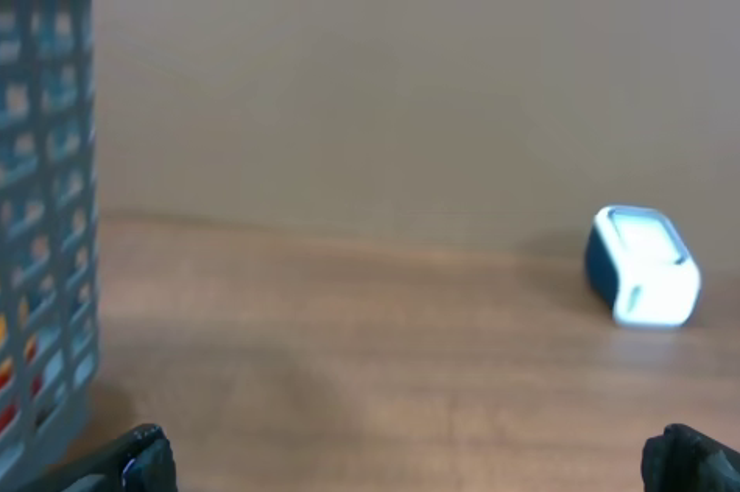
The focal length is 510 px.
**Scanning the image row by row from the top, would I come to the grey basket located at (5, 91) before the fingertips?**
yes

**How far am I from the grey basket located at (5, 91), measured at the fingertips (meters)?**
roughly 0.211 m

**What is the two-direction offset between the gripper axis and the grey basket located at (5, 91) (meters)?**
0.157 m left, then 0.050 m up

